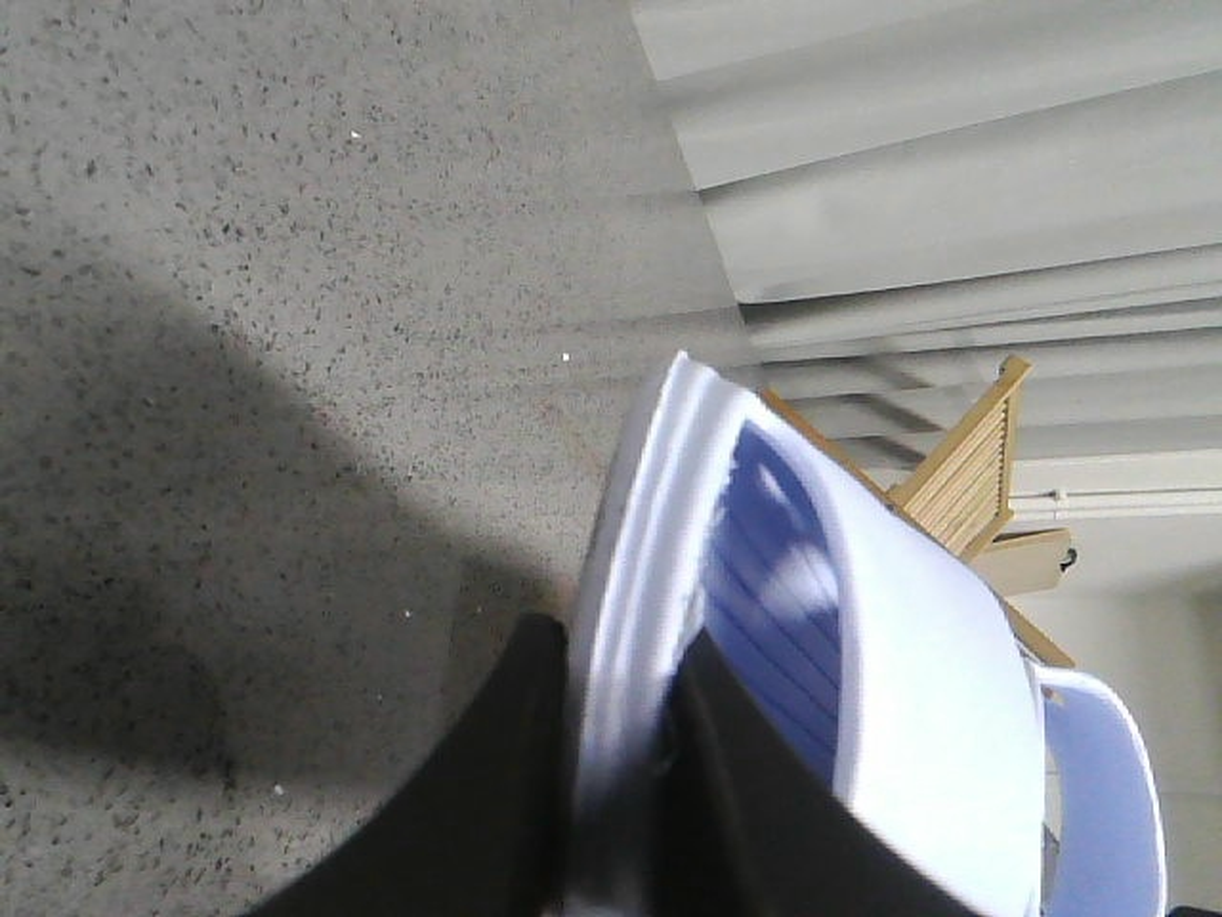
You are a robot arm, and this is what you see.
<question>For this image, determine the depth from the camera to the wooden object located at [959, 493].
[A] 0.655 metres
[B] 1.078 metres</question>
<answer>[B]</answer>
